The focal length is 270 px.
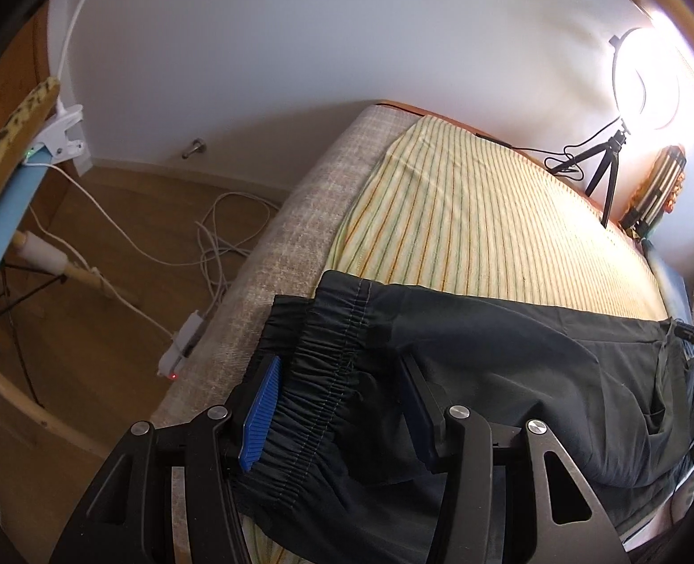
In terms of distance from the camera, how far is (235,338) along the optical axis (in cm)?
13.0

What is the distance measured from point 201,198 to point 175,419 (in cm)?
67.5

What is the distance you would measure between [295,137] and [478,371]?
22.19 inches

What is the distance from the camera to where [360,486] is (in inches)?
3.35

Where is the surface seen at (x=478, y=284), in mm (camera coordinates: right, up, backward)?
(90, -1, -173)

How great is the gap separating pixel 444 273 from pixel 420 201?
0.070m

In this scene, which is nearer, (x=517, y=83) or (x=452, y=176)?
(x=452, y=176)

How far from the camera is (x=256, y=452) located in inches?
2.75

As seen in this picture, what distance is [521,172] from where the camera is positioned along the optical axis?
31.2cm

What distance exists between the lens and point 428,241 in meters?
0.185

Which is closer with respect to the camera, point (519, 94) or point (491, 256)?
point (491, 256)

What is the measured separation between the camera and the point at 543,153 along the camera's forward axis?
1.232 ft

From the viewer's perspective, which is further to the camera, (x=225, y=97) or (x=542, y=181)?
(x=225, y=97)

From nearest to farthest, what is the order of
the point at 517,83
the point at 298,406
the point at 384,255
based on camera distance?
the point at 298,406
the point at 384,255
the point at 517,83

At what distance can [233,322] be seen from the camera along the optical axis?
135 millimetres

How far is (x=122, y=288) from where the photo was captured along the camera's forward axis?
46.2 centimetres

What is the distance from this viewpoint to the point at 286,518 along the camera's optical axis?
0.237ft

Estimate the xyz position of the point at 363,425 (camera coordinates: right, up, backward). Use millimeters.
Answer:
(7, -55, -97)

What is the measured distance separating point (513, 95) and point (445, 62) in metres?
0.133

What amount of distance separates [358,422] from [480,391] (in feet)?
0.197

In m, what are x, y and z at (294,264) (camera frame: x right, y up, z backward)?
(-0.031, 0.010, -0.160)

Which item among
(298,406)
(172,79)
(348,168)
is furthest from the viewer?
(172,79)

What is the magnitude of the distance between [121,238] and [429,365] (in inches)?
29.93
